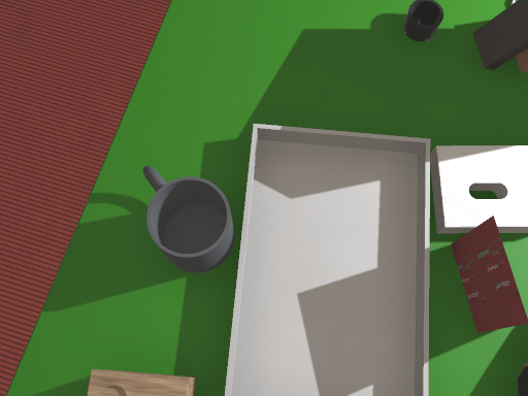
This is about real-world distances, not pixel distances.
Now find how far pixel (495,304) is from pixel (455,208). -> 102 mm
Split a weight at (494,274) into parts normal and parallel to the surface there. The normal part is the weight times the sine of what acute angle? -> 0 degrees
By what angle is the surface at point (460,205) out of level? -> 0 degrees
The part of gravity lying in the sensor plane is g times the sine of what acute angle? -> 17 degrees
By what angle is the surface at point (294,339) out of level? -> 0 degrees
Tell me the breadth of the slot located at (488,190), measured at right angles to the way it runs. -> 17 mm
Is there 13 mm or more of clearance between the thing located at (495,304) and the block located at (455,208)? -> no
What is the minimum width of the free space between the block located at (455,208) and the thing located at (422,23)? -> 133 mm
